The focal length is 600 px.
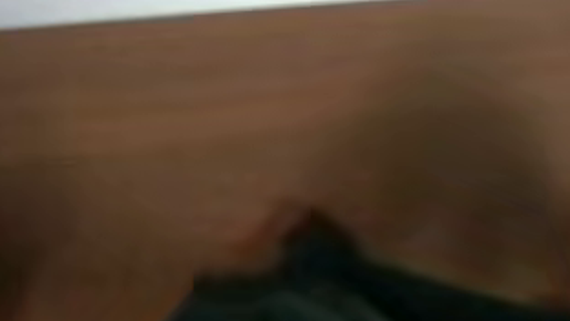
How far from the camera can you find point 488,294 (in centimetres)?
46.9

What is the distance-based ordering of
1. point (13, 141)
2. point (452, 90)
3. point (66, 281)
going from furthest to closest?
point (452, 90) > point (13, 141) > point (66, 281)

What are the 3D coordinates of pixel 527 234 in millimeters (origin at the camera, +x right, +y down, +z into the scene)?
(209, 64, 502)

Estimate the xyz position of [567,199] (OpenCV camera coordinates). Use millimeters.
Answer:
(254, 35, 522)

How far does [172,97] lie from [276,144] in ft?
0.35

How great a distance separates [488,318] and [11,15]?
1.629 ft

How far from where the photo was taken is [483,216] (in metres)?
0.51

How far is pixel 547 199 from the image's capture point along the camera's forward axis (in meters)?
0.52

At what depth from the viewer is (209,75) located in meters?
0.56

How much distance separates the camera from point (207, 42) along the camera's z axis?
583 mm

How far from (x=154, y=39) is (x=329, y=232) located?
0.26 m

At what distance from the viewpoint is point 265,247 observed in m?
0.48

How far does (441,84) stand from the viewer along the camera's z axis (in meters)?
0.58

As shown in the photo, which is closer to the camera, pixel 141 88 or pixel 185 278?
pixel 185 278

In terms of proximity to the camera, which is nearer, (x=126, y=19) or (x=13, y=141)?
(x=13, y=141)

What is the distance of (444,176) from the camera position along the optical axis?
0.53 metres

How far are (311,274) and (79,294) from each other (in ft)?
0.58

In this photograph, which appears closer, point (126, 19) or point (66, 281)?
point (66, 281)

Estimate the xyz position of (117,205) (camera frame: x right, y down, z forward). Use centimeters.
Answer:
(-13.6, 3.6, 49.2)

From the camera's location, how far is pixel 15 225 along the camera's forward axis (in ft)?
1.56

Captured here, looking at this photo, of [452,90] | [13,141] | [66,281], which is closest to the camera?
[66,281]

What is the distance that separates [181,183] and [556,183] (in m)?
0.34

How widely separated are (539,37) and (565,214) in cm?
20.9
